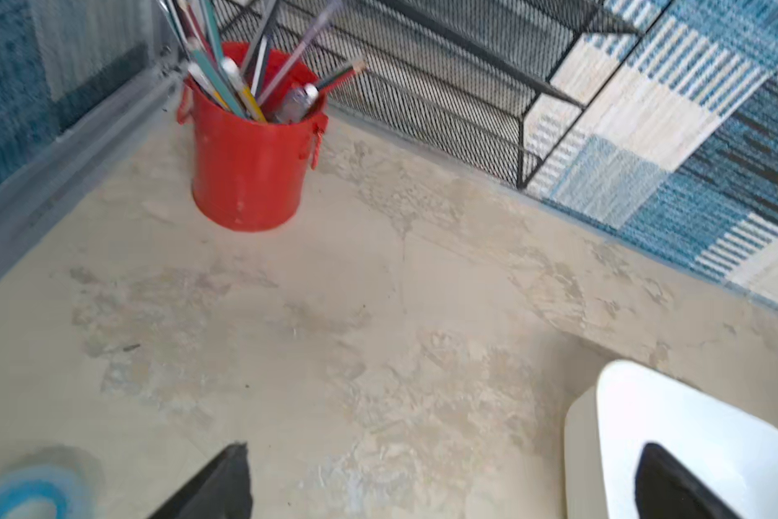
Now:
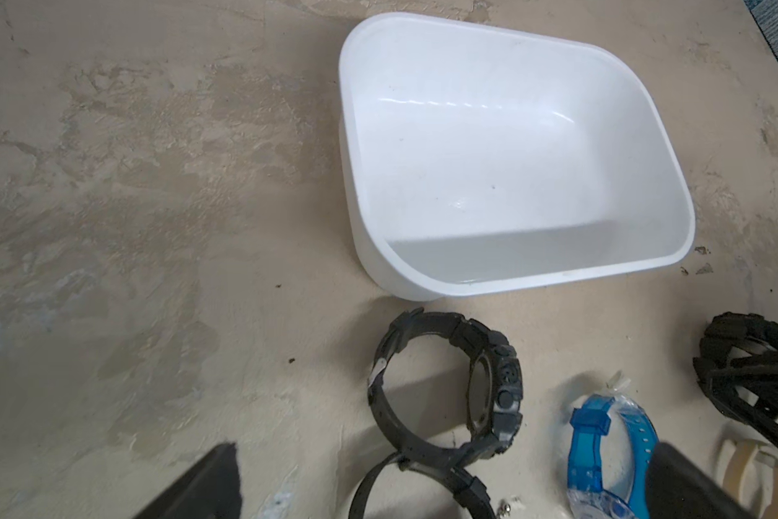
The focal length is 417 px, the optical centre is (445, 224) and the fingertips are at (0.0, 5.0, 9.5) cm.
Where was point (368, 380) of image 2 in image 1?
out of view
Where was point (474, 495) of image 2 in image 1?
out of view
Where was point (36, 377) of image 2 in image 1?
out of view
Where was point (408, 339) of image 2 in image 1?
out of view
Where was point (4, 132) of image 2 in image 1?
[387, 359]
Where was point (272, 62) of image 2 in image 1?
[524, 355]
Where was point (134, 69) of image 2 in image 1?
[452, 337]
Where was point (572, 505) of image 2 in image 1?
out of view
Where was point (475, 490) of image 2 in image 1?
out of view
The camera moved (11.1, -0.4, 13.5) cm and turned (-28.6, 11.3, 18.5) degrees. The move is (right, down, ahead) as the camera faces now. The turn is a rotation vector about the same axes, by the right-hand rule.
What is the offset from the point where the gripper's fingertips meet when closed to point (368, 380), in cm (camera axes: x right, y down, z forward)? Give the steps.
Match in image 1: out of view, so can't triangulate
Estimated depth ≈ 23.0 cm
Right of the camera ≈ -4.2 cm
Down from the camera ≈ 8.0 cm
Offset = (right, down, depth) − fingertips = (-4.2, 8.0, 23.0) − (0.0, 5.0, 9.5) = (-4.2, 3.0, 13.5) cm
If I closed now, would that point be between the fingertips? no
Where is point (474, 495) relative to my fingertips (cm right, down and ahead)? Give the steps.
Match in image 1: out of view, so can't triangulate
Estimated depth ≈ 20.8 cm
Right of the camera ≈ 1.5 cm
Down from the camera ≈ 12.7 cm
Offset = (right, down, depth) − fingertips = (1.5, 12.7, 20.8) − (0.0, 5.0, 9.5) = (1.5, 7.7, 11.3) cm
If I closed now, would that point be between the fingertips? no
